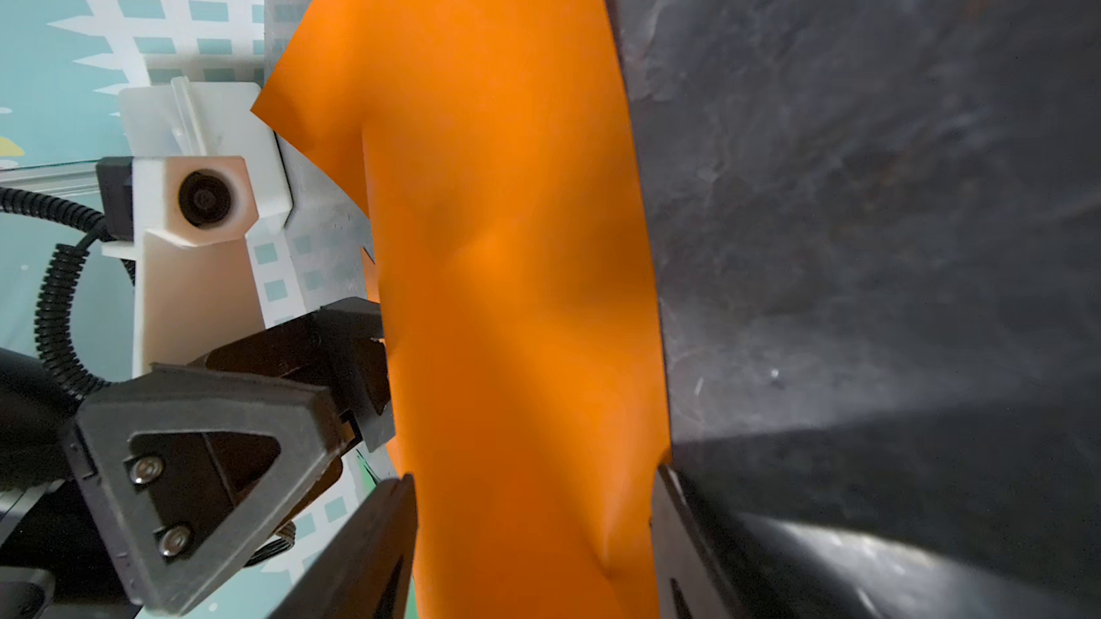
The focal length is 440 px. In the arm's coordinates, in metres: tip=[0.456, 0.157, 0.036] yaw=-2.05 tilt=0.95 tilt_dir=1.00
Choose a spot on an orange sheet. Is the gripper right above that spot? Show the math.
Orange sheet: at (444, 89)
Going straight down, the gripper lands at: (601, 469)
Error right in the image ≈ -0.054 m
Error up in the image ≈ 0.079 m
Image right, in the arm's axes = (cos(yaw), sin(yaw)) = (cos(-2.05), sin(-2.05)) = (-0.461, -0.887)
Image up, in the arm's axes = (-sin(yaw), cos(yaw)) = (0.887, -0.461)
Move = error right × image right + error up × image up = -0.054 × (-0.461, -0.887) + 0.079 × (0.887, -0.461) = (0.095, 0.011) m
Goal = tip + move = (0.456, 0.157) + (0.095, 0.011) = (0.551, 0.168) m
Length of the move = √(0.095² + 0.011²) = 0.096 m
Lined up (within 0.02 m)? 0.096 ≥ 0.02, so no
